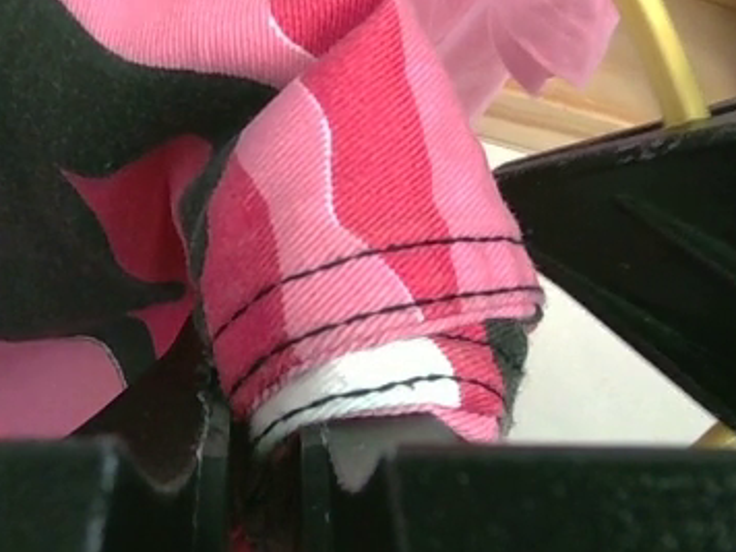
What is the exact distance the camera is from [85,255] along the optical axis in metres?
0.12

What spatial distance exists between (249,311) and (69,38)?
0.05 m

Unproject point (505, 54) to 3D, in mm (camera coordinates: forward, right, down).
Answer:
(344, 58, -94)

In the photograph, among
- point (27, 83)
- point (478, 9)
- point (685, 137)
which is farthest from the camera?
point (478, 9)

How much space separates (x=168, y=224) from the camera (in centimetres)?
11.6

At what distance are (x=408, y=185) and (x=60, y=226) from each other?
6.1 centimetres

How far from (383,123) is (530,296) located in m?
0.03

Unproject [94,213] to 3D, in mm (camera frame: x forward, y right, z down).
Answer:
(117, -41, -9)

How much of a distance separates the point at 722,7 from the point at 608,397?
39.6 cm

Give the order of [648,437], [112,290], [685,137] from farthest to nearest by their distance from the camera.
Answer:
1. [648,437]
2. [685,137]
3. [112,290]

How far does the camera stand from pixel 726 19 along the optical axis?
0.68 m

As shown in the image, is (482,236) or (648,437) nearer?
(482,236)

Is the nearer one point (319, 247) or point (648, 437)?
point (319, 247)

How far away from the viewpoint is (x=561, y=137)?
54.7cm

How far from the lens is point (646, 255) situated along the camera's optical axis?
0.17m

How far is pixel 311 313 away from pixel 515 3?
0.904ft

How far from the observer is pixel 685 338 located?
16.6 centimetres

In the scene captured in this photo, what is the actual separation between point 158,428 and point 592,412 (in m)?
0.42

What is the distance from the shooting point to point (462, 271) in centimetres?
8.7

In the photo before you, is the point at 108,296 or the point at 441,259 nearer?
the point at 441,259

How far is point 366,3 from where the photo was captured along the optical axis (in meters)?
0.10

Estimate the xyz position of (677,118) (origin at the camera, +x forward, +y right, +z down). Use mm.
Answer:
(167, 62, -32)

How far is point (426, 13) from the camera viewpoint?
0.44 m
